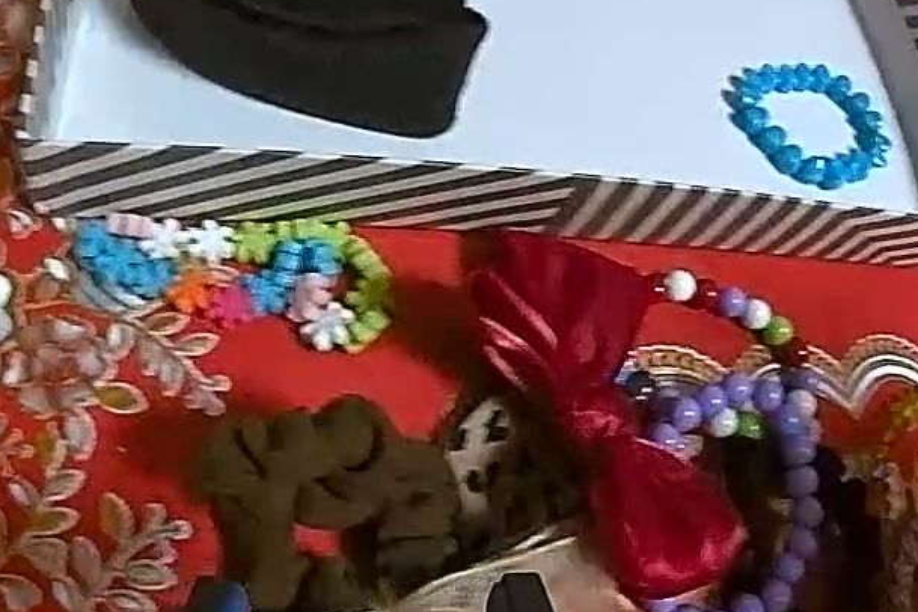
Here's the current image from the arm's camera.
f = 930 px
### If a tracker's offset is estimated x minus true x (rightward positive), and it put the estimate on the red bow when the truth was the brown scrunchie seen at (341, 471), is the offset positive or negative?
Positive

### If fog creeps into the image from the top edge, which of the red bow or the brown scrunchie is swallowed first?
The red bow

### From the camera's view, to catch the red bow before it topples sideways into the brown scrunchie, put the support on its right or left side?
Left

### Using the usual image convention with the origin at the top-left corner, which has a smaller row index: the brown scrunchie or the red bow?
The red bow

